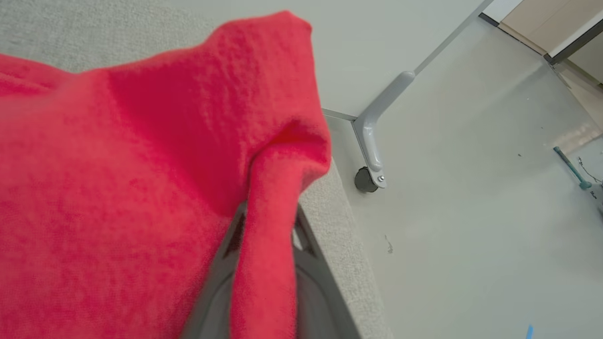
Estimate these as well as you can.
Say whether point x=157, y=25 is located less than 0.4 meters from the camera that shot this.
Yes.
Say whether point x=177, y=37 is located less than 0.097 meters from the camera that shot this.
No.
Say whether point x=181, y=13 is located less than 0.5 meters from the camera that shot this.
Yes.
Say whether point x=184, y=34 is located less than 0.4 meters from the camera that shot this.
Yes.
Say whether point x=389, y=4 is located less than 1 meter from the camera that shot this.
Yes.
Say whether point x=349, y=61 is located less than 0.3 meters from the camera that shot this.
No.
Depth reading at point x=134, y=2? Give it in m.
Roughly 0.213 meters from the viewpoint.
